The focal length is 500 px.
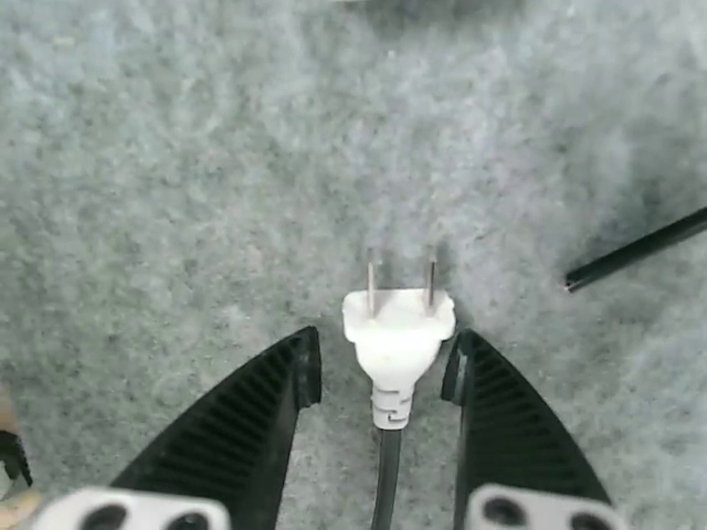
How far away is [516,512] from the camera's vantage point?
0.073 m

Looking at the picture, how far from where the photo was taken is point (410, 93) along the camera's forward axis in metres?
0.098

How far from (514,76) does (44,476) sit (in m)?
0.169

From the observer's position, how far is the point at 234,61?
0.096 m

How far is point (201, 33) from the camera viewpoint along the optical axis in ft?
0.309

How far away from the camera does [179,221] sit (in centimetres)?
11.2

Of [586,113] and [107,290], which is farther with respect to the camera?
[107,290]

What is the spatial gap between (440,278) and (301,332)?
0.118 ft

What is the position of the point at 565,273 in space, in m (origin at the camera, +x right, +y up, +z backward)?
(0.046, -0.002, -0.114)

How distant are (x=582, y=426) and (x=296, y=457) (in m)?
0.080

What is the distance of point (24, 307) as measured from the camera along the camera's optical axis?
0.124m

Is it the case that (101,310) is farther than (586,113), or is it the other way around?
(101,310)

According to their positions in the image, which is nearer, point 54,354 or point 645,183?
point 645,183

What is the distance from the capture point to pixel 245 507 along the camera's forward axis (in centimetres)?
7.8

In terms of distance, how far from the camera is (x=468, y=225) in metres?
0.110

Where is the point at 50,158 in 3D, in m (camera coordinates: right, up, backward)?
(-0.067, 0.023, -0.106)

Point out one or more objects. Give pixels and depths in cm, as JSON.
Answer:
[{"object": "grey desk", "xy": [167, 133], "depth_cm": 10.3}]

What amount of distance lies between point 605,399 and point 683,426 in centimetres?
2.4
